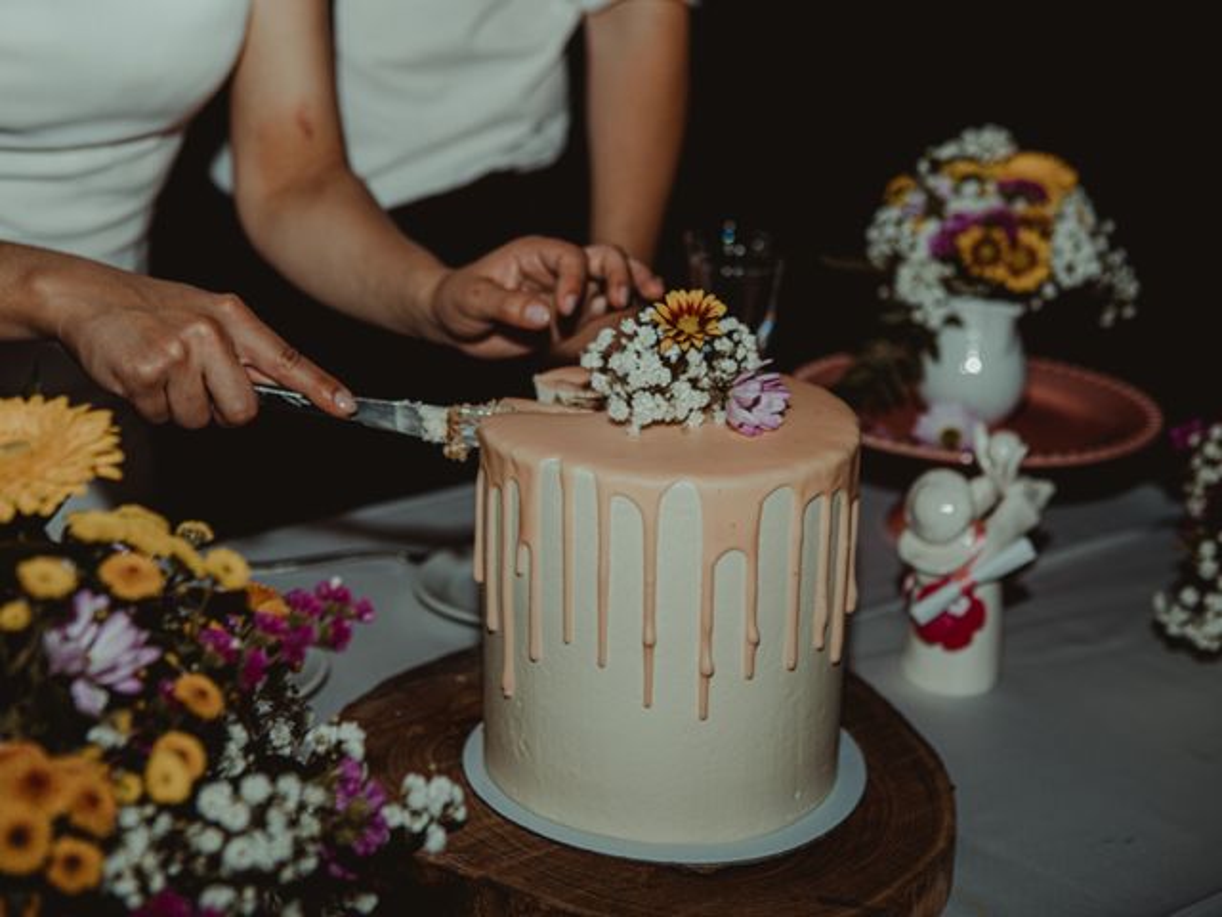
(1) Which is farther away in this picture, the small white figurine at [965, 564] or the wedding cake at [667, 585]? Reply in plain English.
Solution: Of the small white figurine at [965, 564] and the wedding cake at [667, 585], the one with the larger depth is the small white figurine.
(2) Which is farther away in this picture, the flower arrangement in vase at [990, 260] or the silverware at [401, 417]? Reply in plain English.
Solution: Of the flower arrangement in vase at [990, 260] and the silverware at [401, 417], the one with the larger depth is the flower arrangement in vase.
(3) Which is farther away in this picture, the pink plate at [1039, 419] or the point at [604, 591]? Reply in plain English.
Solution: Of the pink plate at [1039, 419] and the point at [604, 591], the one with the larger depth is the pink plate at [1039, 419].
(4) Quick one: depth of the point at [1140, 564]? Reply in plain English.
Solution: The point at [1140, 564] lies at roughly 139.1 cm from the camera.
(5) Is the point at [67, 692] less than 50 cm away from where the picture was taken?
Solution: No
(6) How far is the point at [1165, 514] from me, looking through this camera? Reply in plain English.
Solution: The range from the camera to the point at [1165, 514] is 146.3 cm.
